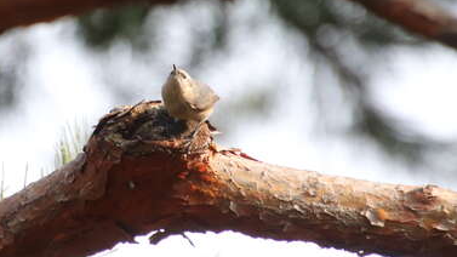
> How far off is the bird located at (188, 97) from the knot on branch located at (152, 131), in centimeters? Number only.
7.4
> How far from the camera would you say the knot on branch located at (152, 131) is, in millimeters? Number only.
1912
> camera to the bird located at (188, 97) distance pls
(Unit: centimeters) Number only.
192.0
